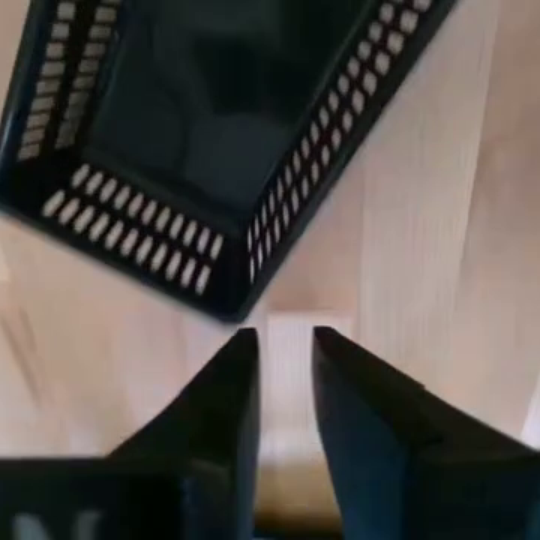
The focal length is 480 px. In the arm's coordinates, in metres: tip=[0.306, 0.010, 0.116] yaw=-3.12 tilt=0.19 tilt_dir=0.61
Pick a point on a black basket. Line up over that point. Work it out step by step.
Black basket: pixel (206, 122)
Spot straight below the gripper: (300, 224)
Error right in the picture ≈ -0.045 m
Error up in the picture ≈ 0.027 m
Picture right, in the arm's axes = (cos(yaw), sin(yaw)) = (cos(-3.12), sin(-3.12)) = (-1.000, -0.022)
Picture up, in the arm's axes = (-sin(yaw), cos(yaw)) = (0.022, -1.000)
Move = error right × picture right + error up × picture up = -0.045 × (-1.000, -0.022) + 0.027 × (0.022, -1.000) = (0.046, -0.026) m
New position = tip + move = (0.306, 0.010) + (0.046, -0.026) = (0.352, -0.016) m
Distance to move = √(0.046² + (-0.026)²) = 0.053 m
Lined up to begin with (within 0.02 m)? 0.053 ≥ 0.02, so no
